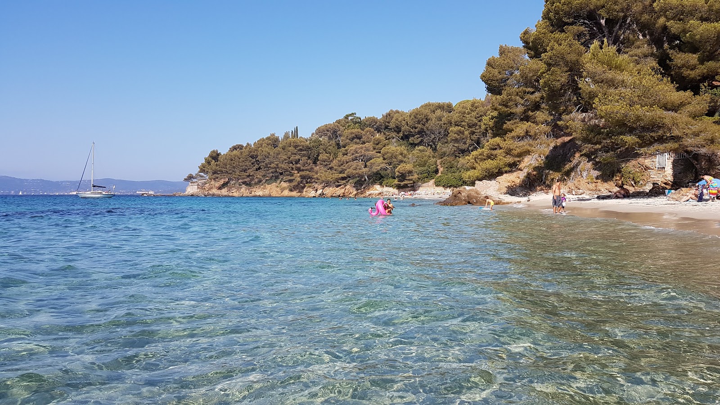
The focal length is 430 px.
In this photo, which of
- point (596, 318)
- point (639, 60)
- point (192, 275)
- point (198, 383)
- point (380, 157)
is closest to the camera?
point (198, 383)

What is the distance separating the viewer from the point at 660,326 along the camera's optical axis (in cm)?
420

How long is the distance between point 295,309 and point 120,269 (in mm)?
4990

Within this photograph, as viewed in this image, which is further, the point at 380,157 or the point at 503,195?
the point at 380,157

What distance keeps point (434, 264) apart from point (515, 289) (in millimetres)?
2299

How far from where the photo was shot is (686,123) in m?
20.8

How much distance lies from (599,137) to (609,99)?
8.16 feet

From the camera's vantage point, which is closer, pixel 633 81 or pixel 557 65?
pixel 633 81

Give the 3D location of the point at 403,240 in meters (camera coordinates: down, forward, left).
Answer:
(1.11, 12.37, -1.25)

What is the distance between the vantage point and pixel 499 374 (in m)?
3.28

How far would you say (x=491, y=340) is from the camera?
13.2 ft

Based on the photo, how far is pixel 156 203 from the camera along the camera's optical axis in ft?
190

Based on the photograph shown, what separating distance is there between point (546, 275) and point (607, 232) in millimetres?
6780

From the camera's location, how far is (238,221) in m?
23.2

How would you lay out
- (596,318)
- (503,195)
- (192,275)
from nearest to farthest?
(596,318), (192,275), (503,195)

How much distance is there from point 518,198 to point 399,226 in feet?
78.9

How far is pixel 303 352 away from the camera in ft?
12.7

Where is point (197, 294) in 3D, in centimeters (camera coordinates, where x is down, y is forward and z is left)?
(135, 630, 238)

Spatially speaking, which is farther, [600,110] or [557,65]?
[557,65]

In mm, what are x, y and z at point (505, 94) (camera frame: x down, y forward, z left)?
(-10292, 40812, -13843)

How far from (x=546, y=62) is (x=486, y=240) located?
2680 cm

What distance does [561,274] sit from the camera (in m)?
6.87

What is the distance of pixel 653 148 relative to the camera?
21.0 m
